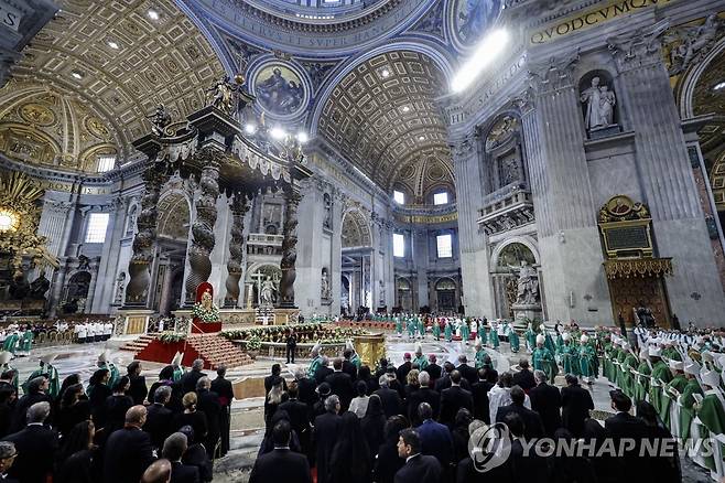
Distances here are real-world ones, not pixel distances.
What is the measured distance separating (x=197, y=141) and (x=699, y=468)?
1173 cm

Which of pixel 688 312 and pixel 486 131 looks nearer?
pixel 688 312

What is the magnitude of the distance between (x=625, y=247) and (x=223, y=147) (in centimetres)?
1314

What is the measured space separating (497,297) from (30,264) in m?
27.4

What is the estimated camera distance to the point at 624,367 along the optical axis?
5348 mm

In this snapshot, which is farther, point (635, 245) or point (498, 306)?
point (498, 306)

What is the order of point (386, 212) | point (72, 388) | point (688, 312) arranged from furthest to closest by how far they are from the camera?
point (386, 212)
point (688, 312)
point (72, 388)

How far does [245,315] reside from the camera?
38.8ft

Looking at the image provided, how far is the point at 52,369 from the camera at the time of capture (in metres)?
4.62

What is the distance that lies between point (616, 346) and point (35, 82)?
3018 centimetres

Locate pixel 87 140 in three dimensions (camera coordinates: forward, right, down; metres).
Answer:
(22.22, -20.02, -7.34)

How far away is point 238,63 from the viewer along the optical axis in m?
18.4

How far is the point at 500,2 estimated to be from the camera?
546 inches

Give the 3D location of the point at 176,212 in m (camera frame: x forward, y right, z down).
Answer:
(19.91, -12.11, -1.91)

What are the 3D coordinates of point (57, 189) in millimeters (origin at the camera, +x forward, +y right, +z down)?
(21281, -21253, -3651)

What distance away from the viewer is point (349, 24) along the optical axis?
69.4 feet

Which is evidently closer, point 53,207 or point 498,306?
point 498,306

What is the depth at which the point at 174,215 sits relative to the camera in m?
19.9

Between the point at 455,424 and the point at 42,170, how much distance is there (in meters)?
29.9

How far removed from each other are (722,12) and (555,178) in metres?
7.00

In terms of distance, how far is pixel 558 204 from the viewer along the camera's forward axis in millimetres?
11055

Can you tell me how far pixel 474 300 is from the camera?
15109mm

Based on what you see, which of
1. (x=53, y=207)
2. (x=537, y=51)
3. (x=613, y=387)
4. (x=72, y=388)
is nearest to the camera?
(x=72, y=388)
